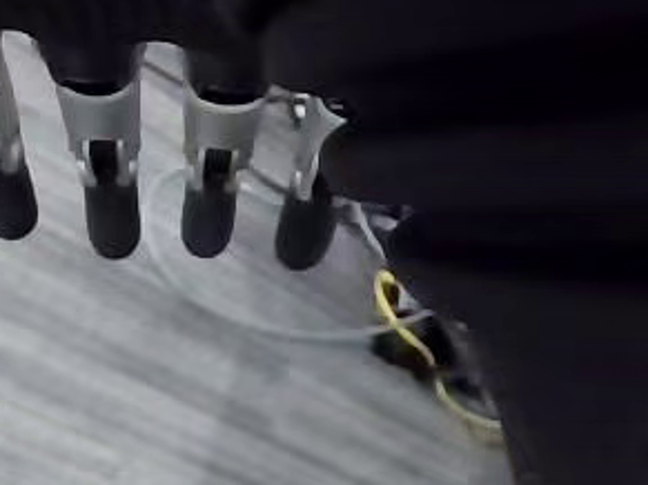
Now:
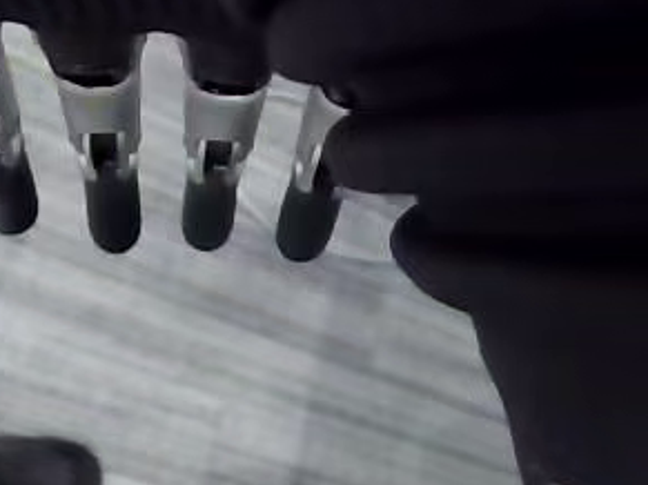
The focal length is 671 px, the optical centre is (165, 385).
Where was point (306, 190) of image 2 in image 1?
on the gripper
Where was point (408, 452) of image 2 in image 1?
out of view
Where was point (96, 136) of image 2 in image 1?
on the gripper
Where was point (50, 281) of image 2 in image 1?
out of view
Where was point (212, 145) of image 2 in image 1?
on the gripper
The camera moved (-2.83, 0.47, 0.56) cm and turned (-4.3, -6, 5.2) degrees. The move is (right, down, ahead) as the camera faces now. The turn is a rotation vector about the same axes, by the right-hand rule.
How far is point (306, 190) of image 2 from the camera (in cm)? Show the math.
In image 1: it moves with the camera, so can't triangulate
Depth by eye ≈ 16.0 cm
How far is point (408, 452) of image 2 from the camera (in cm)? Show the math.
In image 1: out of view, so can't triangulate
Depth by eye ≈ 74.4 cm
